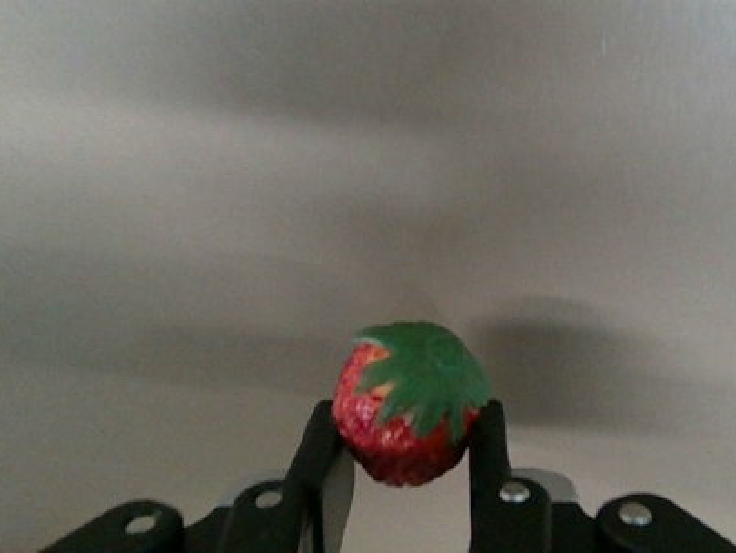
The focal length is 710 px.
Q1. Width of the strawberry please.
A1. 2.9 centimetres

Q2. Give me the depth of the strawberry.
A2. 14.0 centimetres

